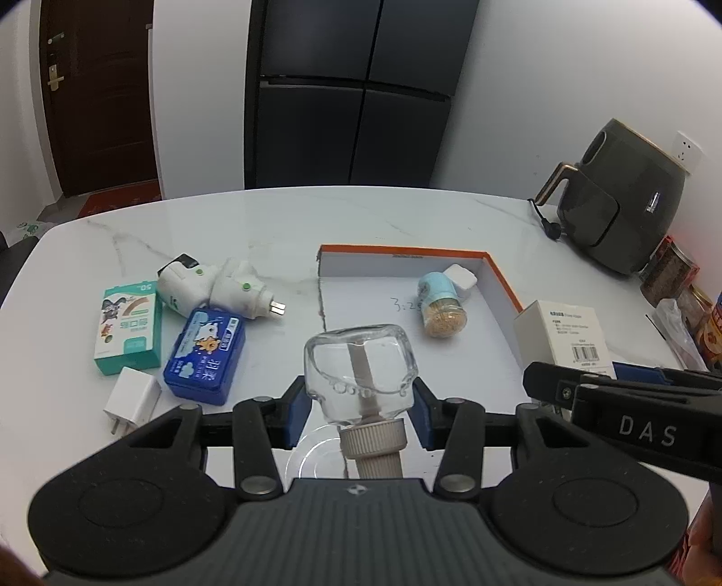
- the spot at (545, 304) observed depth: 16.3 centimeters
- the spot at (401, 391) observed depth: 12.2 centimeters
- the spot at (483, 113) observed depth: 114.8 centimeters
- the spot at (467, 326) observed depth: 40.2 centimeters
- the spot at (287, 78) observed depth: 101.4 centimeters
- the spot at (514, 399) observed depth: 33.9 centimeters
